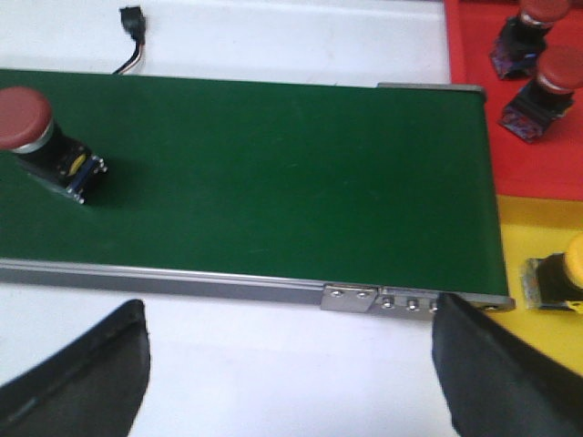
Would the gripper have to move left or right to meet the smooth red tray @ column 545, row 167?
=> The answer is right.
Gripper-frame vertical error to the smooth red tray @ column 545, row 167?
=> You'd move 2.9 cm down.
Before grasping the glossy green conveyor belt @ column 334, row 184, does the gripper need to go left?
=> Nope.
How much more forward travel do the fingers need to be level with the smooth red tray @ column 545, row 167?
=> 26.5 cm more.
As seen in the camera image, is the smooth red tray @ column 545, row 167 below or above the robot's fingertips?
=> In the camera image, the smooth red tray @ column 545, row 167 is above the robot's fingertips.
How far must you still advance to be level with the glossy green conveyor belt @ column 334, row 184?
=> 18.6 cm or so.
